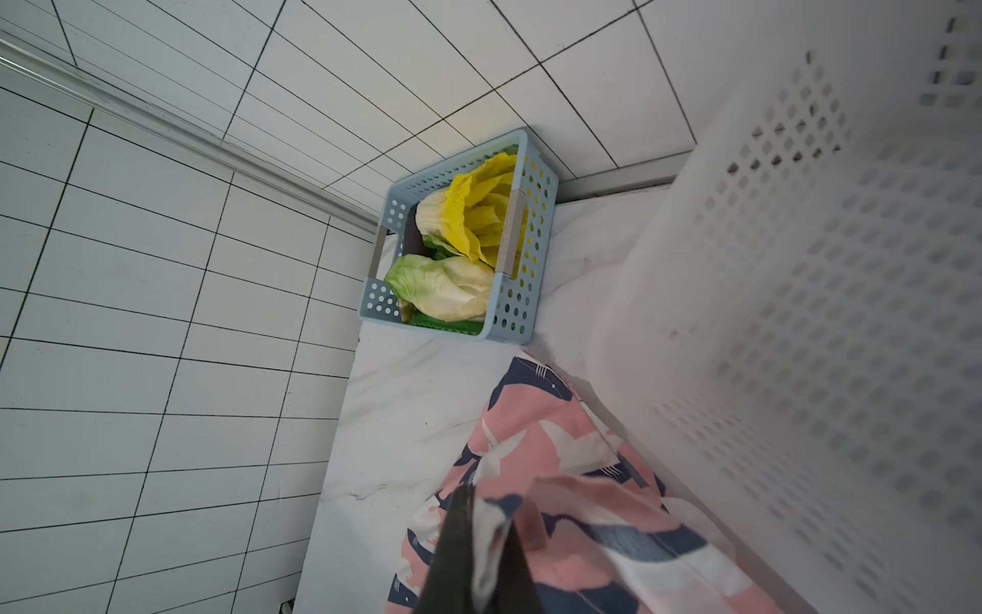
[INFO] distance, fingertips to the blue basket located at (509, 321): 26.0 cm
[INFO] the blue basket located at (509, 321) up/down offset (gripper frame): 8.0 cm down
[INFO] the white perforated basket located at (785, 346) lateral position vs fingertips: 20.8 cm right
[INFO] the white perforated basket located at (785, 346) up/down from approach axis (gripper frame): 4.0 cm down
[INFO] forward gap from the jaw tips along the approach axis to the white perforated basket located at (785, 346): 13.9 cm
